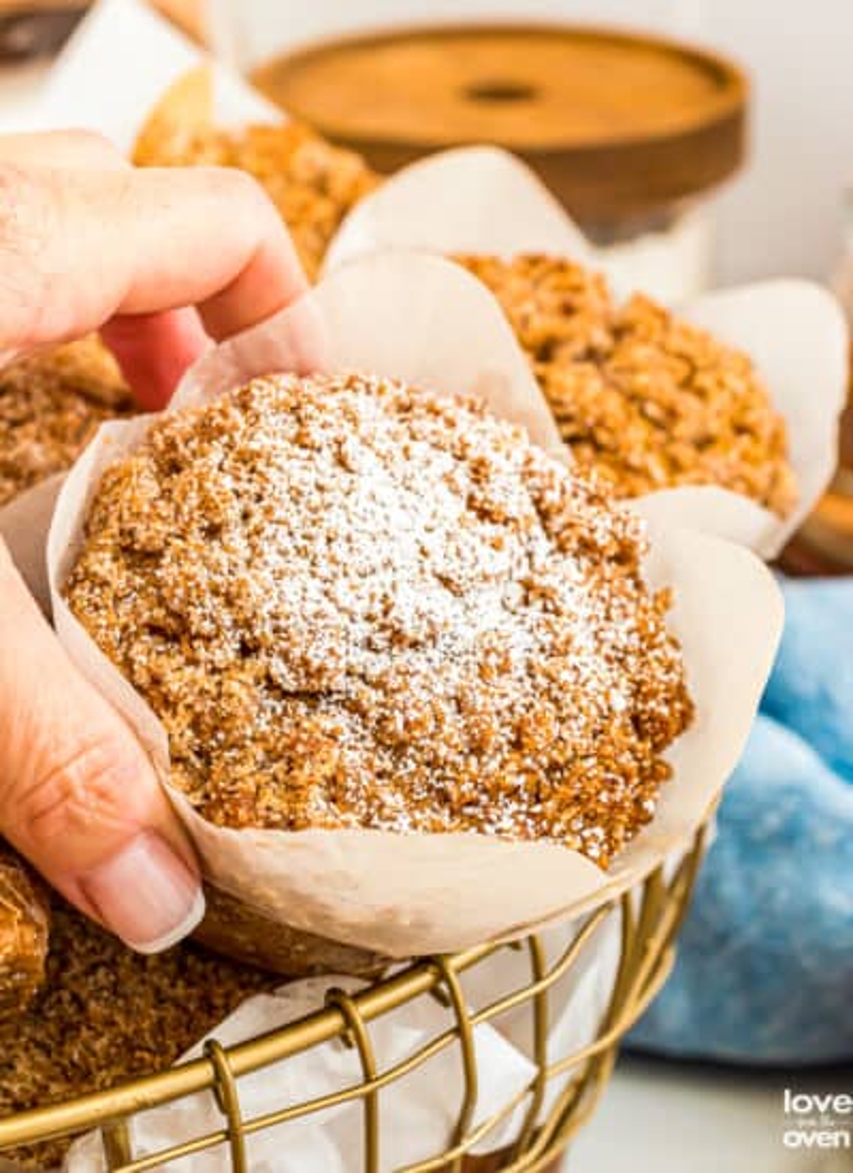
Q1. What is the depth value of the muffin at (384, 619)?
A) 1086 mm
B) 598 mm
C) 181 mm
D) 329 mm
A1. D

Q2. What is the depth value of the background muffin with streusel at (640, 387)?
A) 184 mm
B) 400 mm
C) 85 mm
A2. B

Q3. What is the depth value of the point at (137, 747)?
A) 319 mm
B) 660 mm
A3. A

